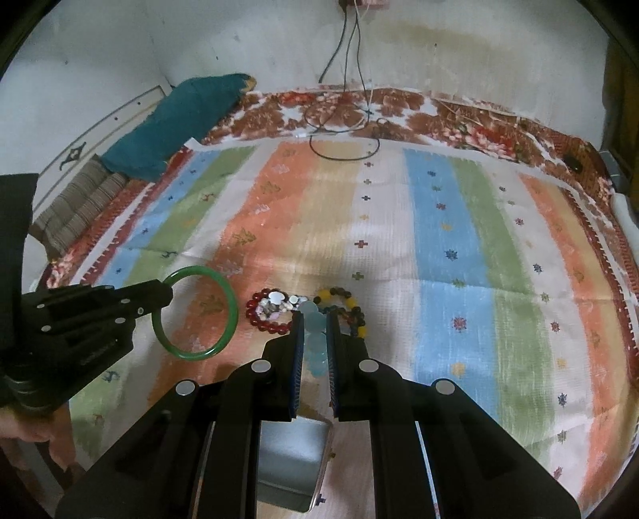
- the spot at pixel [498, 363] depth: 228 millimetres
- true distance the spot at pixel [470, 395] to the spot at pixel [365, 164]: 471 millimetres
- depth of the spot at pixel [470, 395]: 212 millimetres
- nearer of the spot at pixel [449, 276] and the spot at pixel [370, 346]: the spot at pixel [370, 346]
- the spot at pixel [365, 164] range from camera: 500 millimetres
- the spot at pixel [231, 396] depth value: 61 millimetres
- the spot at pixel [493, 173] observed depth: 472 millimetres
